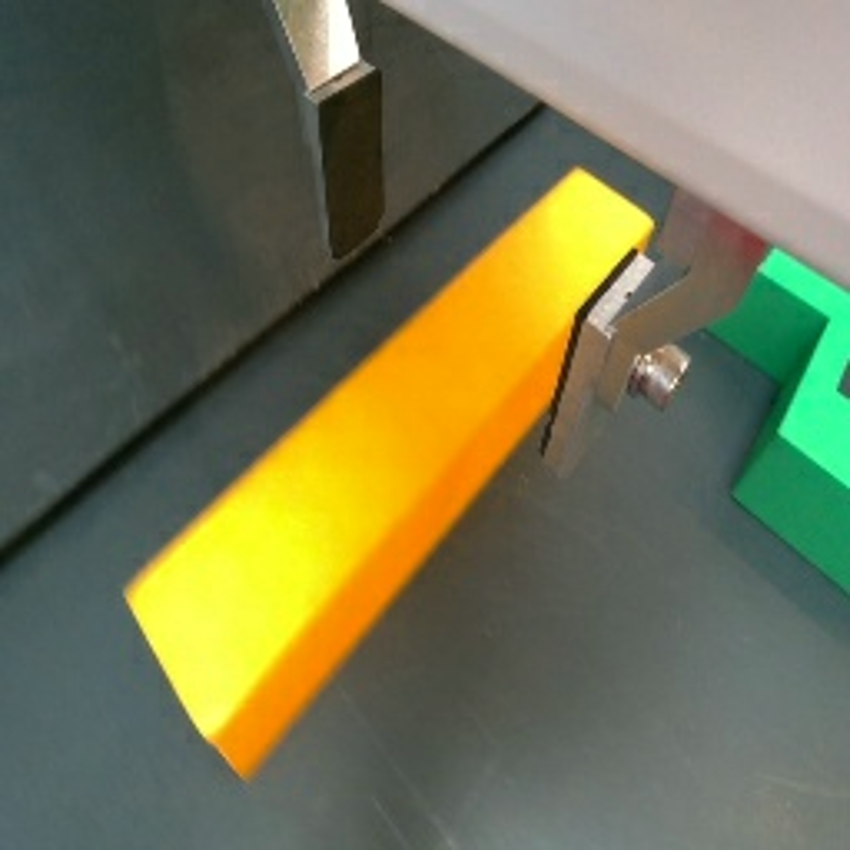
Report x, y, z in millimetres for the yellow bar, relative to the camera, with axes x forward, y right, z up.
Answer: (130, -34, -29)
